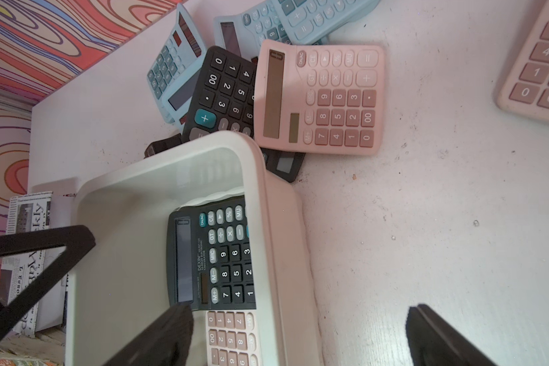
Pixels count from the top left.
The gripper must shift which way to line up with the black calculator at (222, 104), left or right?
Left.
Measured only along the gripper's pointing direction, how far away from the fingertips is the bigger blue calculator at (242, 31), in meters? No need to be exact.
Roughly 0.33 metres.
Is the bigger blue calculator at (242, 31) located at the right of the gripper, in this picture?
No.
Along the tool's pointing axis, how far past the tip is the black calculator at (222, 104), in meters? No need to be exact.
Roughly 0.22 metres.
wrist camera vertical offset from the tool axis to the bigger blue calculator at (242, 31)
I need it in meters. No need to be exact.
Up: 0.14 metres.
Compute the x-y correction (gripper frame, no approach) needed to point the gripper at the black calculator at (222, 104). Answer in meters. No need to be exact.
Left: 0.10 metres, then up: 0.05 metres.
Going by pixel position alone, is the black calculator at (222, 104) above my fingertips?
Yes.
